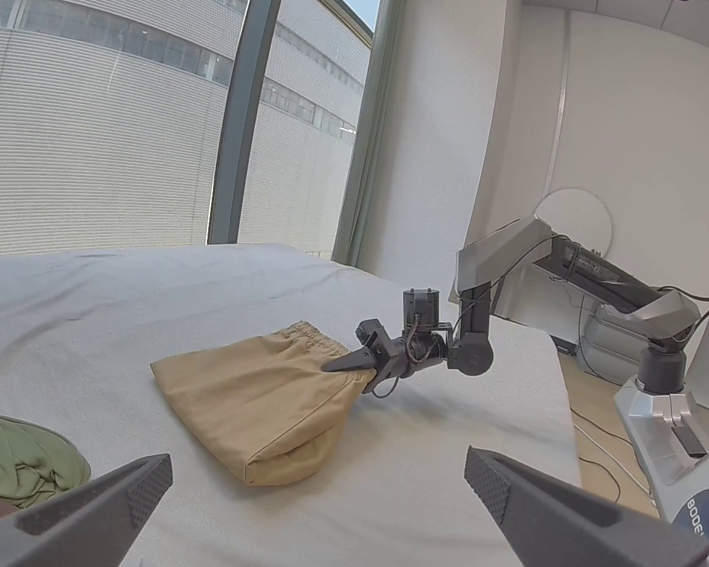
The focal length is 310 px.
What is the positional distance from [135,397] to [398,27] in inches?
105.24

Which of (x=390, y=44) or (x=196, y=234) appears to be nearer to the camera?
(x=196, y=234)

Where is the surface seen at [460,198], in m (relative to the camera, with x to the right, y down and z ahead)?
(0.712, -0.564, 2.052)

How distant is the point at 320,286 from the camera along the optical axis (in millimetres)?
1080

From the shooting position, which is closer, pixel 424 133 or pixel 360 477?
pixel 360 477

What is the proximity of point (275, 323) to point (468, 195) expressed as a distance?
5.825ft

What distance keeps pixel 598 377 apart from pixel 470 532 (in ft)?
8.36

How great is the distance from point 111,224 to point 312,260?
916 mm

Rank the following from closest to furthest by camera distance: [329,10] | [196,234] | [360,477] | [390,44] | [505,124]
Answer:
[360,477], [196,234], [329,10], [390,44], [505,124]

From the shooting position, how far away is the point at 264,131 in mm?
1548

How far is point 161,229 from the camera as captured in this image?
127.4 centimetres

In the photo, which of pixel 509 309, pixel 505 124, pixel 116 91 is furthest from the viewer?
pixel 509 309

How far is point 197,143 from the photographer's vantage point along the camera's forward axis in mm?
1310

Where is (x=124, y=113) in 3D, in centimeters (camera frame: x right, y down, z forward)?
(-89.1, -70.0, 96.5)

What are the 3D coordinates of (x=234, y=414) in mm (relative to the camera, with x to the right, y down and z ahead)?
(-132, 147, 317)

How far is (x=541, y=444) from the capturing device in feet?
1.50

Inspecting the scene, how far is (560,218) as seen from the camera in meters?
2.35

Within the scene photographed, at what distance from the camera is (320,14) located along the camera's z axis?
161.6 centimetres

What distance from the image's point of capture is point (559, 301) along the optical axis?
241.4 cm

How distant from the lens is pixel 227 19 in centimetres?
119.0

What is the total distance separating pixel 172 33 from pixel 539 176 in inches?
105.85

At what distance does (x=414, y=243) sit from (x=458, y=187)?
0.48m

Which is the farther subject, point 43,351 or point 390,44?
point 390,44
